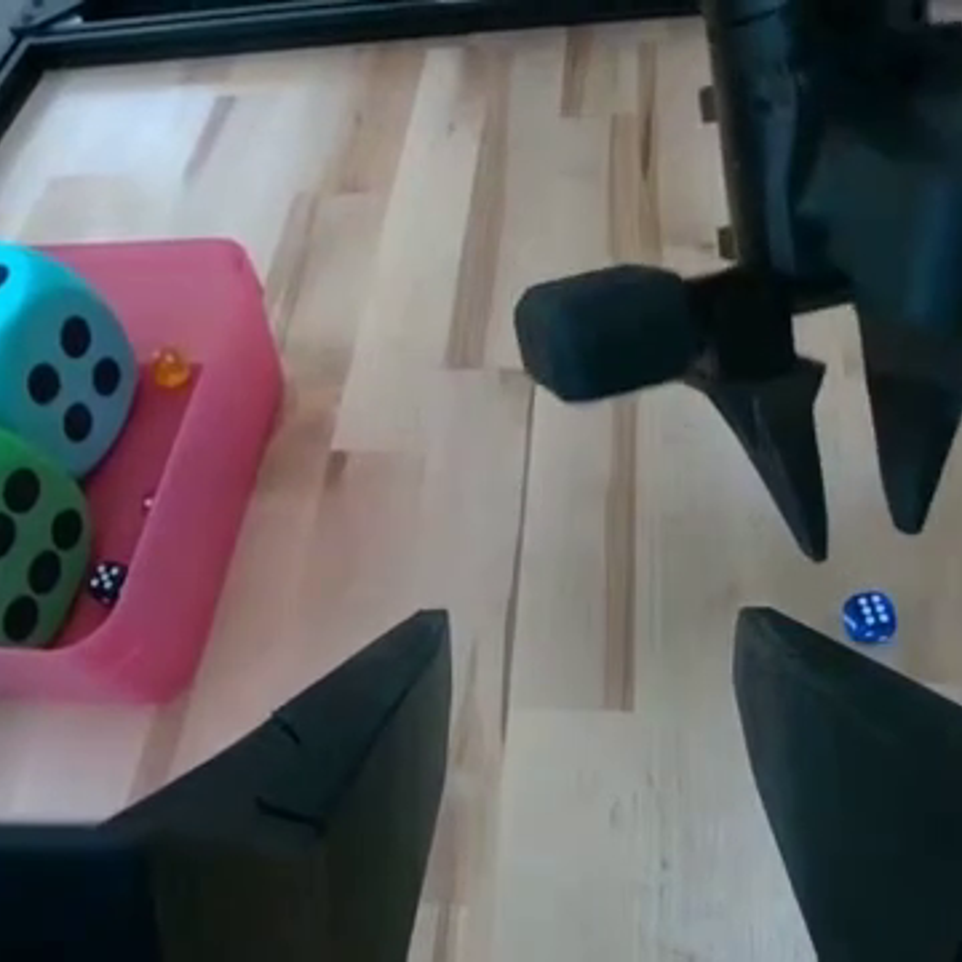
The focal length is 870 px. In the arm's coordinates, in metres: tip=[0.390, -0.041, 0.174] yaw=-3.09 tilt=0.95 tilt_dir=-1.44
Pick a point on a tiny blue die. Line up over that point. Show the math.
Tiny blue die: pixel (872, 623)
Going straight down, the gripper lands at: (630, 896)
Error right in the picture ≈ 0.087 m
Error up in the picture ≈ 0.081 m
Picture right, in the arm's axes = (cos(yaw), sin(yaw)) = (cos(-3.09), sin(-3.09)) = (-0.999, -0.052)
Picture up, in the arm's axes = (-sin(yaw), cos(yaw)) = (0.052, -0.999)
Move = error right × picture right + error up × picture up = 0.087 × (-0.999, -0.052) + 0.081 × (0.052, -0.999) = (-0.083, -0.085) m
Goal = tip + move = (0.390, -0.041) + (-0.083, -0.085) = (0.307, -0.126) m
Distance to move = √((-0.083)² + (-0.085)²) = 0.119 m
Lined up before the move (within 0.02 m)? 0.119 ≥ 0.02, so no
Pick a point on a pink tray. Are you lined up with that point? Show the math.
Pink tray: pixel (177, 284)
Going straight down, the gripper lands at: (630, 896)
Error right in the picture ≈ -0.177 m
Error up in the picture ≈ 0.239 m
Picture right, in the arm's axes = (cos(yaw), sin(yaw)) = (cos(-3.09), sin(-3.09)) = (-0.999, -0.052)
Picture up, in the arm's axes = (-sin(yaw), cos(yaw)) = (0.052, -0.999)
Move = error right × picture right + error up × picture up = -0.177 × (-0.999, -0.052) + 0.239 × (0.052, -0.999) = (0.189, -0.230) m
Goal = tip + move = (0.390, -0.041) + (0.189, -0.230) = (0.579, -0.271) m
Distance to move = √(0.189² + (-0.230)²) = 0.298 m
Lined up (within 0.02 m)? 0.298 ≥ 0.02, so no
